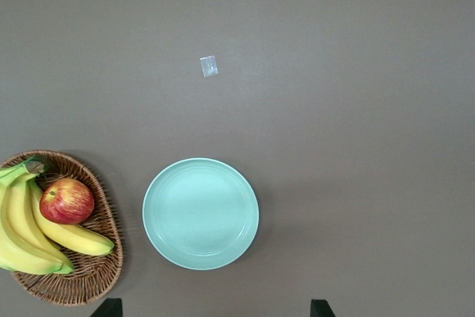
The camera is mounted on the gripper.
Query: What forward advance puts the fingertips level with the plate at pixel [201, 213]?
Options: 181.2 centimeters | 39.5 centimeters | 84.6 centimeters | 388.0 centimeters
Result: 39.5 centimeters
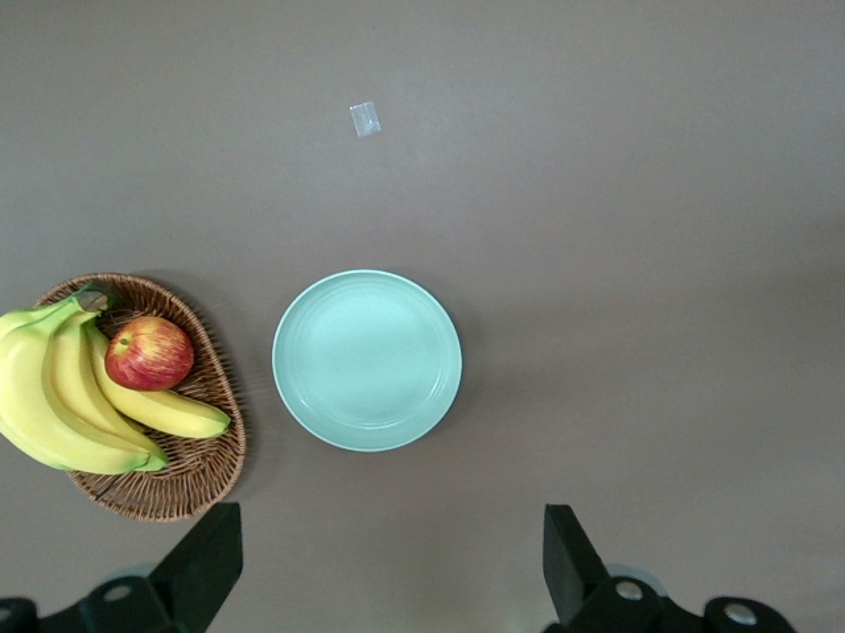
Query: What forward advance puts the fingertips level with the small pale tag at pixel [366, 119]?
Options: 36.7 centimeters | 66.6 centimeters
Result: 36.7 centimeters
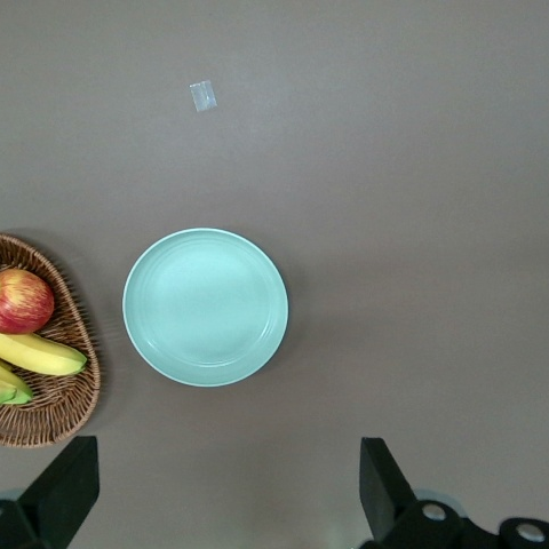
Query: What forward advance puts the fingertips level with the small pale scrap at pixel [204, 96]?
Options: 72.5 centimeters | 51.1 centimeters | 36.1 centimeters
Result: 36.1 centimeters
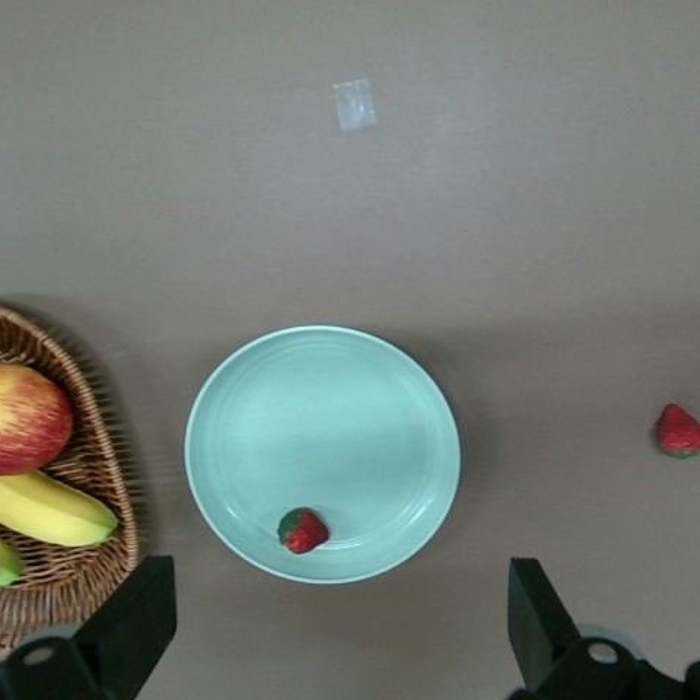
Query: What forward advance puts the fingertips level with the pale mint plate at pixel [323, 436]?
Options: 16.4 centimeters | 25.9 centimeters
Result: 25.9 centimeters
